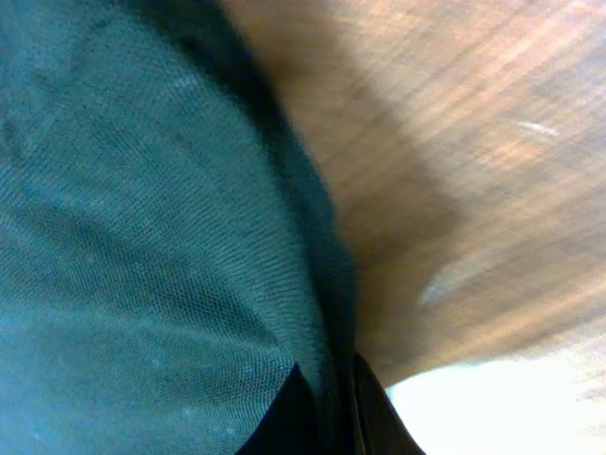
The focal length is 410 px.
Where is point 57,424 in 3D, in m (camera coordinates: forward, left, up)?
(0.160, 0.093, -0.074)

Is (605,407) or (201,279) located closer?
(605,407)

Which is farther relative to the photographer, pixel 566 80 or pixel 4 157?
pixel 4 157

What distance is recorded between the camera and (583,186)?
0.198ft

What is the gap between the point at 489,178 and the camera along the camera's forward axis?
2.57 inches

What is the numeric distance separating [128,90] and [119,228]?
3.4cm

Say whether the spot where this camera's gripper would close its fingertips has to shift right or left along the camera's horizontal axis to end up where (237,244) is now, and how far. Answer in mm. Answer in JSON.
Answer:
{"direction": "left", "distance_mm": 20}

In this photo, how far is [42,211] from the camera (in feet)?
0.36

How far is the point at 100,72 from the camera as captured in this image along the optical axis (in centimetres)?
8.6

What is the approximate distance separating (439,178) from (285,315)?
0.04 meters

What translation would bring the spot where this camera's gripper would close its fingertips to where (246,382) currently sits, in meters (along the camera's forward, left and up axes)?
(0.011, 0.020, -0.005)

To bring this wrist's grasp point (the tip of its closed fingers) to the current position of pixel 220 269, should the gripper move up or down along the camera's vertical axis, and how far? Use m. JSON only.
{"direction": "up", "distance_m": 0.025}

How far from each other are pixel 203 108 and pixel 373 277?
4.7cm

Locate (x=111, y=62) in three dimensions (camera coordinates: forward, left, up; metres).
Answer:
(0.084, 0.038, 0.033)

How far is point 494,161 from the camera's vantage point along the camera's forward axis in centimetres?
6.4

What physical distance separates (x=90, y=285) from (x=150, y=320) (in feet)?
0.07

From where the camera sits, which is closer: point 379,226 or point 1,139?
point 379,226

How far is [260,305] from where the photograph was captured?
93mm

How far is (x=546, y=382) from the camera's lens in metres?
0.08

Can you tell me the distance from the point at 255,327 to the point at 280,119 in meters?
0.05

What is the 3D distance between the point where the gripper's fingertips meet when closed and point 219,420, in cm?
4.2

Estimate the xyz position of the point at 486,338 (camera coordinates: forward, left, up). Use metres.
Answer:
(0.078, -0.036, -0.022)

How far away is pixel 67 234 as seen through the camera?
0.11 meters

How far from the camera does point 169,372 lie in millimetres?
119

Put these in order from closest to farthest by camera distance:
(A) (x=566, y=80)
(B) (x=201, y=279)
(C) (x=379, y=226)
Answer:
(A) (x=566, y=80) → (C) (x=379, y=226) → (B) (x=201, y=279)

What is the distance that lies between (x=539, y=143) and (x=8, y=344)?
0.564 feet

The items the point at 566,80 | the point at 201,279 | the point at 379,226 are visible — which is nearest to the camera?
the point at 566,80
